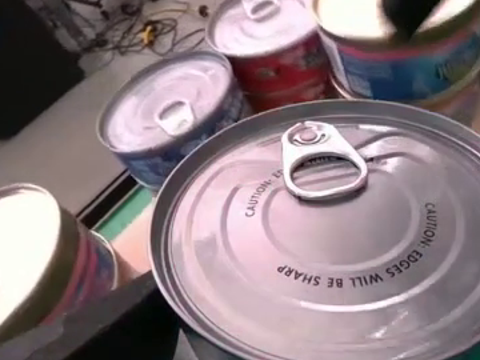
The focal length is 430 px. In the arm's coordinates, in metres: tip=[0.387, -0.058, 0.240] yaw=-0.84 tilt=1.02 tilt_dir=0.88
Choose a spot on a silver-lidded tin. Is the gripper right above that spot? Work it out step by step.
Silver-lidded tin: pixel (343, 230)
Where the gripper would land: (344, 281)
Gap right in the picture ≈ 0.004 m
Gap up in the picture ≈ -0.003 m
Picture right, in the arm's axes = (cos(yaw), sin(yaw)) = (cos(-0.84), sin(-0.84)) = (0.667, -0.745)
Picture up, in the arm's axes = (-sin(yaw), cos(yaw)) = (0.745, 0.667)
Move = gap right · picture right + gap up · picture up = 0.004 · (0.667, -0.745) + (-0.003) · (0.745, 0.667) = (0.000, -0.005) m
New position = tip + move = (0.387, -0.058) + (0.000, -0.005) = (0.387, -0.063) m
Length of the move = √(0.000² + (-0.005)²) = 0.005 m
Lined up (within 0.02 m)? 0.005 < 0.02, so yes
